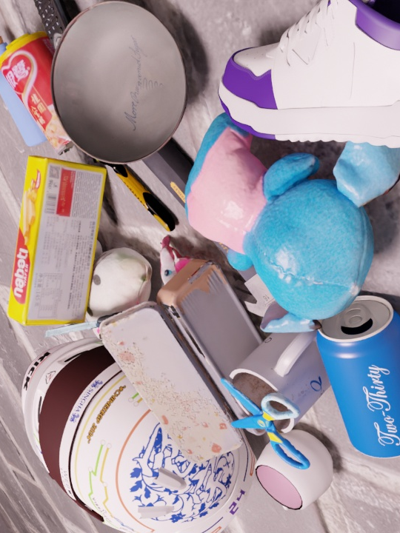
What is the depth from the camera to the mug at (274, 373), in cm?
70.6
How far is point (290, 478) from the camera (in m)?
0.815
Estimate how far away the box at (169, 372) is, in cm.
75.1
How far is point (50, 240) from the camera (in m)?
0.811
